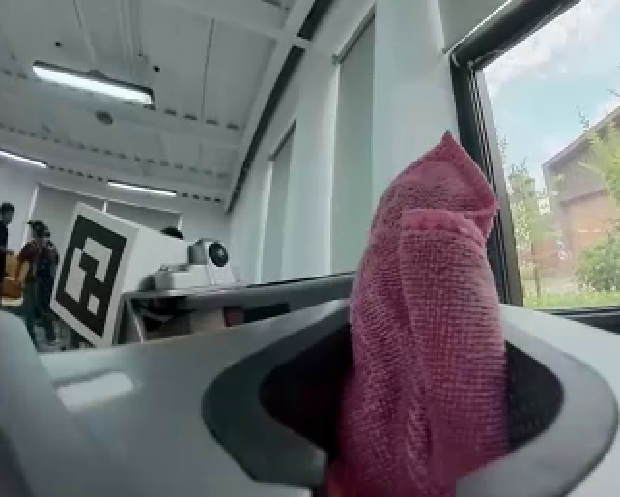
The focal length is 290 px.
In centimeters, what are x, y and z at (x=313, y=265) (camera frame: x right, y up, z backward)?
(1.7, -8.0, -142.7)

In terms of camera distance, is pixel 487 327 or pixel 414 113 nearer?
pixel 487 327

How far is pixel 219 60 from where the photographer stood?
2.30m

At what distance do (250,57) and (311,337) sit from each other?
2674 mm

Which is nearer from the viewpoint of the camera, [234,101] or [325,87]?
[325,87]

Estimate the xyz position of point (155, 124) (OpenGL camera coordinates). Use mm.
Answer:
(-1912, 1313, -3346)

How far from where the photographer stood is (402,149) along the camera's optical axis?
618mm

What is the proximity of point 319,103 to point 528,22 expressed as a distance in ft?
4.10

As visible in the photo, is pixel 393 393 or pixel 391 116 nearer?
pixel 393 393

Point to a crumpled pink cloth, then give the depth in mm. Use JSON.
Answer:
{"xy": [425, 368], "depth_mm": 69}

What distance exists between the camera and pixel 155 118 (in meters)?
3.33

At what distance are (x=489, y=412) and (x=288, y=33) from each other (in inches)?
84.26

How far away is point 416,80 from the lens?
0.66 m

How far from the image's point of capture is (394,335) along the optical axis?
3.06 inches

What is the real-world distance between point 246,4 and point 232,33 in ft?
1.39

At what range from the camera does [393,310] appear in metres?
0.08

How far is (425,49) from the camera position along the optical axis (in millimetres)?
691

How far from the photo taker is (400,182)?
0.10m
